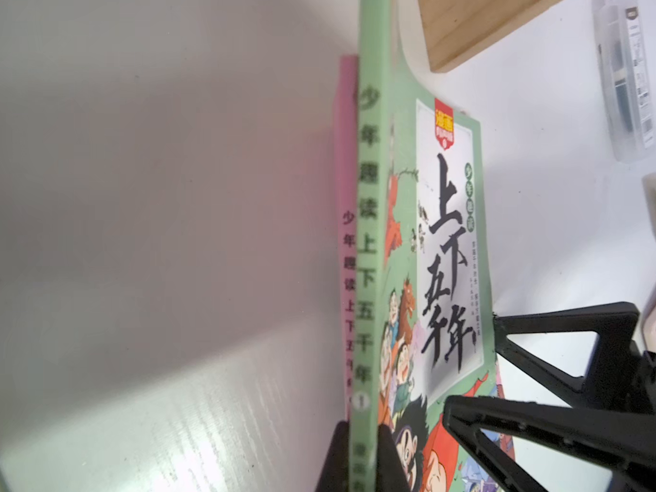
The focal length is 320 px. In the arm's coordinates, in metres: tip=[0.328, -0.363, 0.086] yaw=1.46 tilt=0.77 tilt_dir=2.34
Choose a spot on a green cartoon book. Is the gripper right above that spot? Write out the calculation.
Green cartoon book: at (423, 355)
Spot straight below the gripper: (292, 385)
Gap right in the image ≈ 0.055 m
Gap up in the image ≈ 0.011 m
Image right, in the arm's axes = (cos(yaw), sin(yaw)) = (cos(1.46), sin(1.46)) = (0.111, 0.994)
Image up, in the arm's axes = (-sin(yaw), cos(yaw)) = (-0.994, 0.111)
Move = gap right × image right + gap up × image up = 0.055 × (0.111, 0.994) + 0.011 × (-0.994, 0.111) = (-0.005, 0.056) m
Goal = tip + move = (0.328, -0.363) + (-0.005, 0.056) = (0.323, -0.307) m
Distance to move = √((-0.005)² + 0.056²) = 0.056 m
Lined up (within 0.02 m)? 0.056 ≥ 0.02, so no
